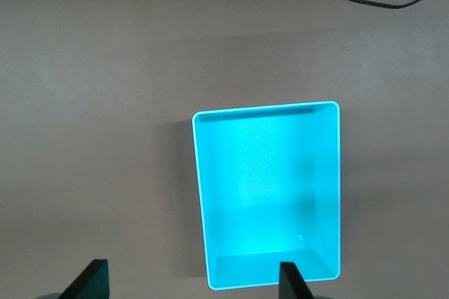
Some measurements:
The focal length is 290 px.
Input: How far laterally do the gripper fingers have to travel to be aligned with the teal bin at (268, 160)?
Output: 12.2 centimetres to the right
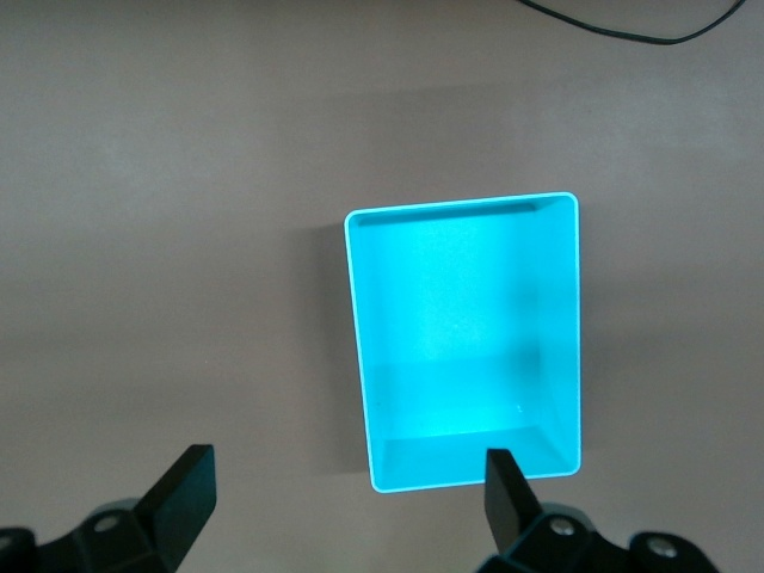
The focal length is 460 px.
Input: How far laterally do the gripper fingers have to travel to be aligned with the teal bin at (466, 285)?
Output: 11.8 centimetres to the right
